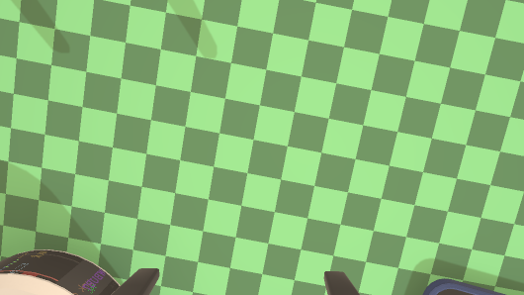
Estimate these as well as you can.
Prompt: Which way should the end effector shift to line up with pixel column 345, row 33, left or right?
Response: right

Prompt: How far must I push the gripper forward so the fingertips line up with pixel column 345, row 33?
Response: 2.2 in

